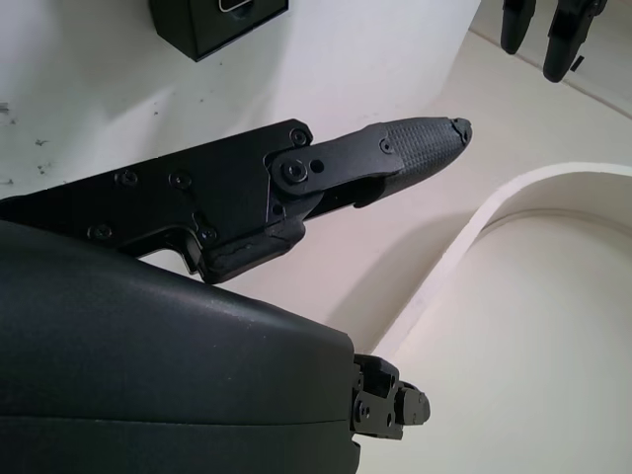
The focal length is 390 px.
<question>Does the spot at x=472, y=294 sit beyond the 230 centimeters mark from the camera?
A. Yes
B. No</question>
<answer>B</answer>
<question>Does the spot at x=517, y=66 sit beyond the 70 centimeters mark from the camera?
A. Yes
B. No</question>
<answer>A</answer>
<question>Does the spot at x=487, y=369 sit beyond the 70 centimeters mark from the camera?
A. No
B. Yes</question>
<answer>B</answer>
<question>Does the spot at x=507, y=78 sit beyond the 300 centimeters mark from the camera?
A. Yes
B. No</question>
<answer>B</answer>
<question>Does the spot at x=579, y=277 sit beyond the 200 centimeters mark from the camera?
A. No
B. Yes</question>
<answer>A</answer>
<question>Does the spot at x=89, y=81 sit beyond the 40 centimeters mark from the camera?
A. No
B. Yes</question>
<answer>A</answer>
